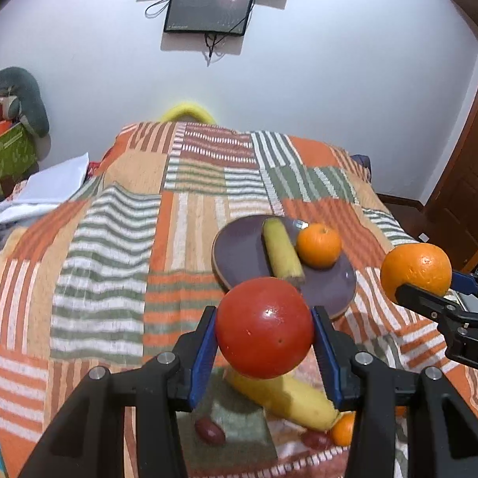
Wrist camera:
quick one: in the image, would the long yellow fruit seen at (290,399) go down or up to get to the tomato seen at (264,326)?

up

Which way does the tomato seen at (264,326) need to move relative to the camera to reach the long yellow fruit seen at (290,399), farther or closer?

farther

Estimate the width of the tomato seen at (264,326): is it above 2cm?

yes

